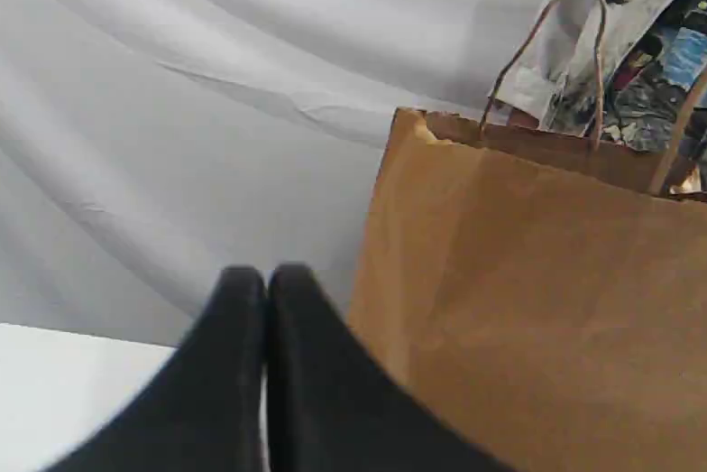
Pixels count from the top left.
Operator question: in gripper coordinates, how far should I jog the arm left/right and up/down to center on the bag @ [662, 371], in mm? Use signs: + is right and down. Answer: 152, 122
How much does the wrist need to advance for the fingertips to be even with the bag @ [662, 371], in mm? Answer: 153
